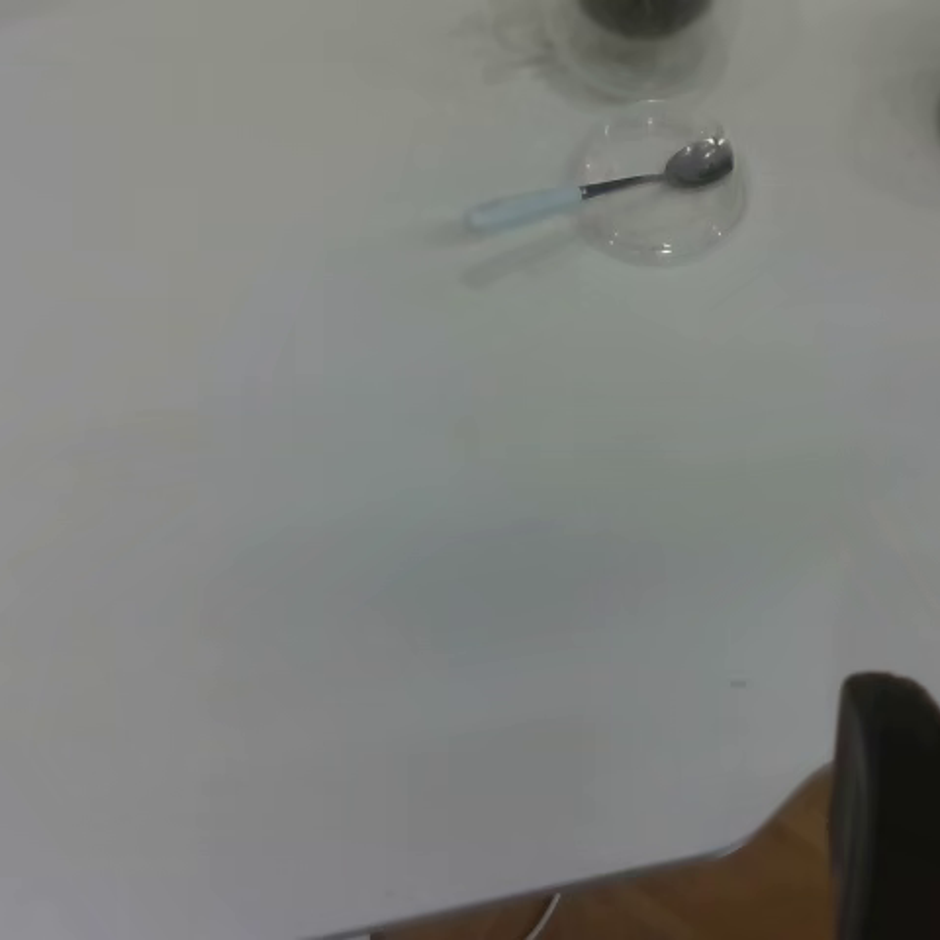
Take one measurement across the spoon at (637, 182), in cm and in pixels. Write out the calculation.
Real size ≈ 12.9 cm
Edge pixels: (473, 230), (731, 155)
Size in pixels = √((731 - 473)² + (230 - 155)²) = 269 px
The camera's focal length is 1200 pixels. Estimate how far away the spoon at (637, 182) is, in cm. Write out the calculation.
Depth = focal length · real size / size in pixels = 1200 · 12.9 / 269 = 57.5 cm
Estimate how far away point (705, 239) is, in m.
0.562
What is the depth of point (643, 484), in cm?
50.9
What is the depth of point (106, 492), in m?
0.507
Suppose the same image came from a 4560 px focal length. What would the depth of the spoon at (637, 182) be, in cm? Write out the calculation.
Depth = focal length · real size / size in pixels = 4560 · 12.9 / 269 = 218.7 cm
